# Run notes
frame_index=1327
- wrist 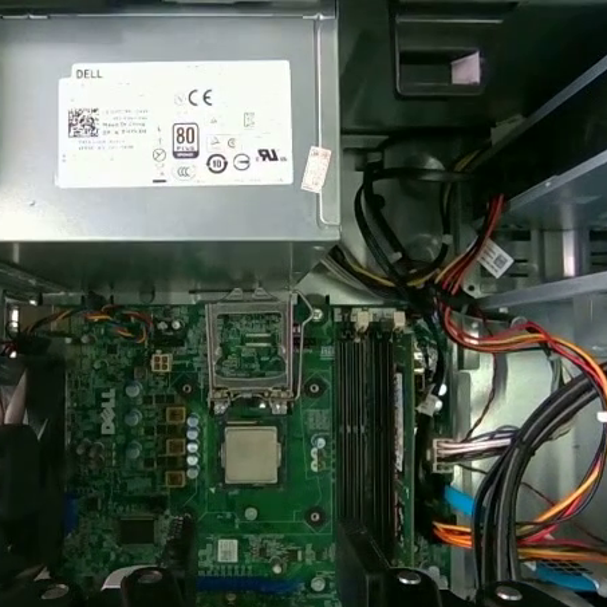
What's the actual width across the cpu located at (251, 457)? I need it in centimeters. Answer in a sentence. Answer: The width of the cpu located at (251, 457) is 3.3 cm.
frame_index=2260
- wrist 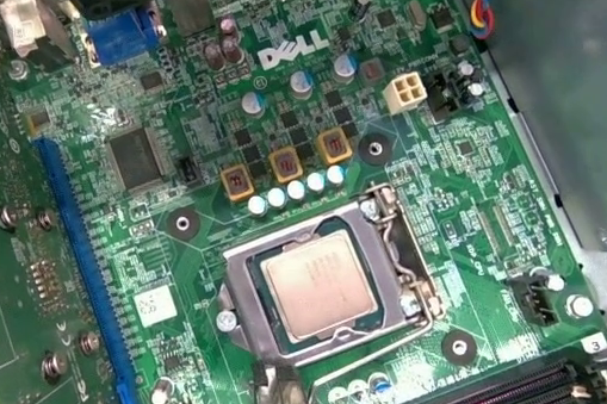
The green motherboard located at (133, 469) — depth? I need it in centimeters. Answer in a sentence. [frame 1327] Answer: From the lens, the green motherboard located at (133, 469) is about 31.1 cm away.
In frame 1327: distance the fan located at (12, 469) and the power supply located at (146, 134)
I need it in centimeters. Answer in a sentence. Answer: Going straight from the fan located at (12, 469) to the power supply located at (146, 134) covers 13.6 cm.
